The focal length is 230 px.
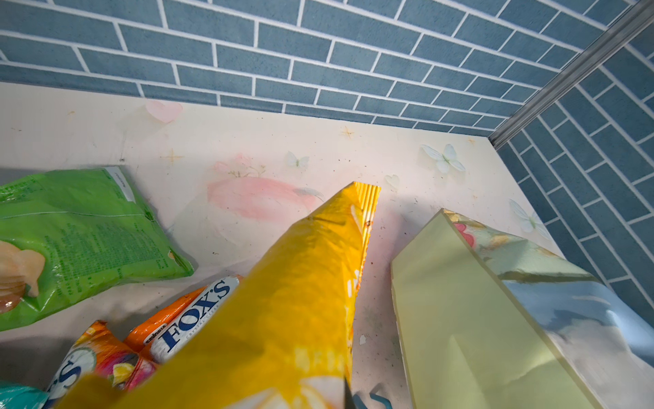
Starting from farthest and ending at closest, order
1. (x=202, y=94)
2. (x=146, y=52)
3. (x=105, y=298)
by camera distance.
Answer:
(x=202, y=94) > (x=146, y=52) > (x=105, y=298)

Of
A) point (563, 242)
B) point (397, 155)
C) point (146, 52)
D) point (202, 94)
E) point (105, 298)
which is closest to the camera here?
point (105, 298)

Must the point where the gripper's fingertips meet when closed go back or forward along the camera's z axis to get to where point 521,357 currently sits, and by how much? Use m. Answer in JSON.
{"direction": "forward", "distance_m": 0.058}

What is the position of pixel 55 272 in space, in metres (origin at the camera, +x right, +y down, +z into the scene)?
(-0.211, 0.036, 0.183)

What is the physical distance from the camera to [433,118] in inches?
22.08

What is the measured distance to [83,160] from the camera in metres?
0.296

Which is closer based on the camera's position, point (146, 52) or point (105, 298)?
point (105, 298)

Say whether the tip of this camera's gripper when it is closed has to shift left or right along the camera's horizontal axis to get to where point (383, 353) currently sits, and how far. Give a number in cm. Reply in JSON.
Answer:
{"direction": "right", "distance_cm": 8.6}

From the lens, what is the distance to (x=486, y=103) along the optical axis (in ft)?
1.834

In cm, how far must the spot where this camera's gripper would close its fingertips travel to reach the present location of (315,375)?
4.2

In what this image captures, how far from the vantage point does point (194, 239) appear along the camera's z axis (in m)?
0.294

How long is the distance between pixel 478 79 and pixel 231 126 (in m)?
0.521

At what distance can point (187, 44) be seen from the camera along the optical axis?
0.333 m

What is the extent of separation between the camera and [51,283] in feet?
0.593

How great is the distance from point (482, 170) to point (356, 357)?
0.523 metres

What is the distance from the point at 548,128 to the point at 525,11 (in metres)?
0.311

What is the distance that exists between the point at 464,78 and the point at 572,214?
0.400 metres

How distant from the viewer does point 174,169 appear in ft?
1.072

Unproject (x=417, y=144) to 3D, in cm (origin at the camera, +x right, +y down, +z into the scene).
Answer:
(22.9, -16.8, 52.5)

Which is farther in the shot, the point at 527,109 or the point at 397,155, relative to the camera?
the point at 527,109

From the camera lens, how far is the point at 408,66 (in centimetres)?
43.0

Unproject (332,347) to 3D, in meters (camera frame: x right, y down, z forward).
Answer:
(0.004, 0.031, 0.061)

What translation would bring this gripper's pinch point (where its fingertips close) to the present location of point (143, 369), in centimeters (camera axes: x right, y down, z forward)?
(-14.0, 5.9, 9.1)

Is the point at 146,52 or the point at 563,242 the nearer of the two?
the point at 146,52

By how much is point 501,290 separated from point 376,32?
1.279ft

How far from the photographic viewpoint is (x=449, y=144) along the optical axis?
1.856 ft

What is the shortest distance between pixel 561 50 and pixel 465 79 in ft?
0.662
